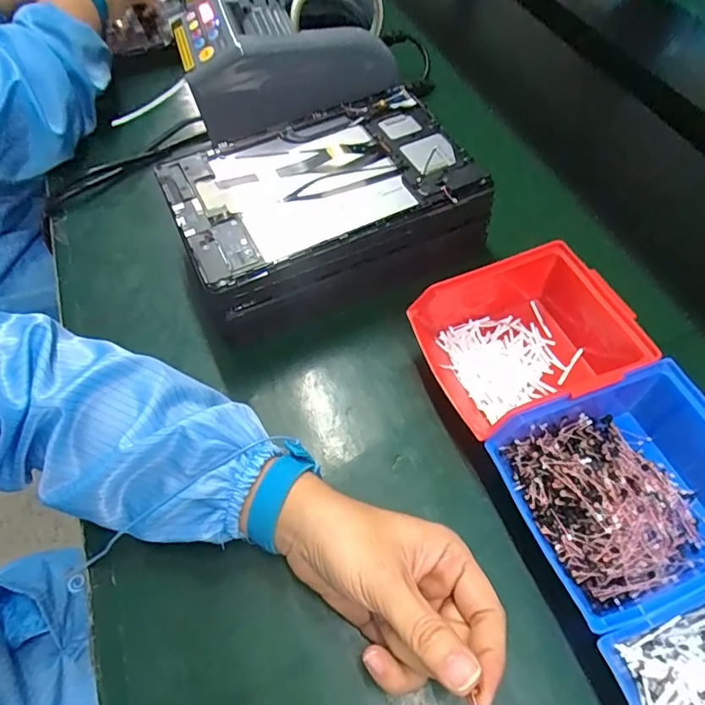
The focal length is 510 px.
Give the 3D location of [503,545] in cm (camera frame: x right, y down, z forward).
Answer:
(10.1, 12.9, 33.8)

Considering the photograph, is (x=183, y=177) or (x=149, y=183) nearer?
(x=183, y=177)

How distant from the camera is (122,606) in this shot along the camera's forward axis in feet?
1.061

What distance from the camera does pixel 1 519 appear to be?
3.588 ft

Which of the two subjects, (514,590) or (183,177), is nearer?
(514,590)

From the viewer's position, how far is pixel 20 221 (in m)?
0.639

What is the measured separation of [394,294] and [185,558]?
0.258 m

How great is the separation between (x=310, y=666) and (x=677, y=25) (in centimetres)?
139.3

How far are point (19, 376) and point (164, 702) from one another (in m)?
0.216

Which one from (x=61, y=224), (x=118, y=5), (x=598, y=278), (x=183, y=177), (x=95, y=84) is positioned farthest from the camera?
(x=118, y=5)

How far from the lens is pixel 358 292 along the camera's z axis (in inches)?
16.58

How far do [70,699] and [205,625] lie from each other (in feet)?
0.588

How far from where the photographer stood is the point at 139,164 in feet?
1.830

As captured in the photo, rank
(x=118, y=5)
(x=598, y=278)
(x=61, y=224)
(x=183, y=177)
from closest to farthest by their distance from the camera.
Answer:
(x=598, y=278) → (x=183, y=177) → (x=61, y=224) → (x=118, y=5)

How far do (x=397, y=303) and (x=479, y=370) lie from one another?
0.096 metres

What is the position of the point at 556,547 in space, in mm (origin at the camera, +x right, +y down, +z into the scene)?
(122, 116, 302)

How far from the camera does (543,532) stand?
0.304m

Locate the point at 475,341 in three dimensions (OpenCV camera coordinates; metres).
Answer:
(0.100, -0.009, 0.413)

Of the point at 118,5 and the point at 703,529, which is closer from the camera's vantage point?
the point at 703,529

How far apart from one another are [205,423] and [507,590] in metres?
0.219

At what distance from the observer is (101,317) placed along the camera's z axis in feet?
1.482

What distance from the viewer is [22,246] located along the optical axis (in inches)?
26.10

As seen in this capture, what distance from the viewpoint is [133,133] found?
21.71 inches
